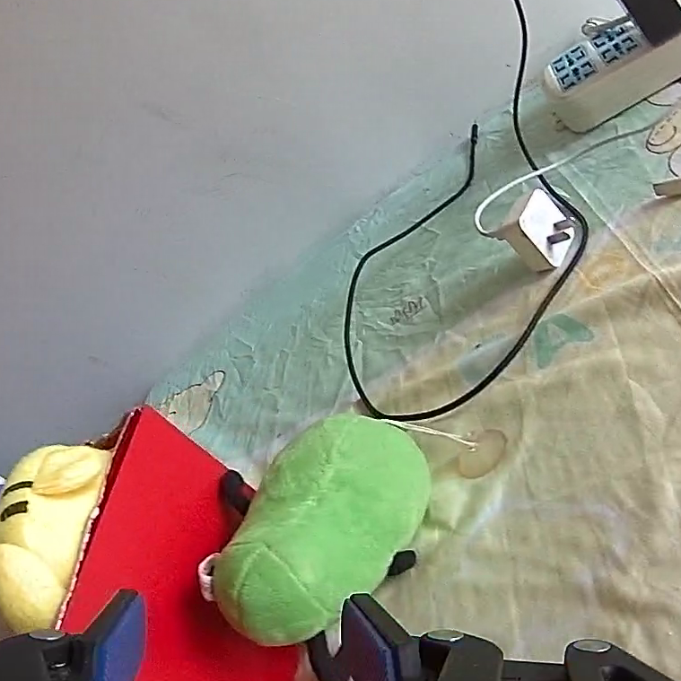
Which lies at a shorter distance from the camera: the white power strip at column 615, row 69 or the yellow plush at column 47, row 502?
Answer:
The white power strip at column 615, row 69 and the yellow plush at column 47, row 502 differ in depth, and the closer of them is the yellow plush.
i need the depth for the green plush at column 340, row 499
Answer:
From the lens, the green plush at column 340, row 499 is about 10.8 inches away.
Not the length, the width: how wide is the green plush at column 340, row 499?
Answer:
To grasp the green plush at column 340, row 499, the gripper must open about 2.6 inches.
